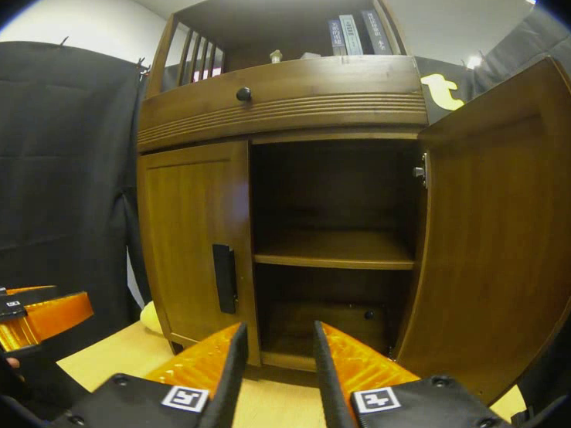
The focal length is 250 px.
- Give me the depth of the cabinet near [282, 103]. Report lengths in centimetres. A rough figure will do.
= 35
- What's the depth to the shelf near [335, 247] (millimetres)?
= 440
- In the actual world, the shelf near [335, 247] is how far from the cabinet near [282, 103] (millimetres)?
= 297
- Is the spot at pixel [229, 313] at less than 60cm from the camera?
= Yes.
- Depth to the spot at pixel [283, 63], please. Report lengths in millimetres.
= 344
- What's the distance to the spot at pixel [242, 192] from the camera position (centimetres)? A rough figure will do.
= 39
